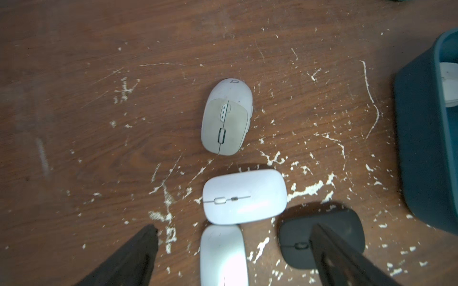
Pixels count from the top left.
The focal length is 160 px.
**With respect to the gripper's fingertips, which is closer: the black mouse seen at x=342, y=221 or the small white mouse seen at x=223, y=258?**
The small white mouse

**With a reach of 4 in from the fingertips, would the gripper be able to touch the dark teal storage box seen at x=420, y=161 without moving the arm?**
Nope

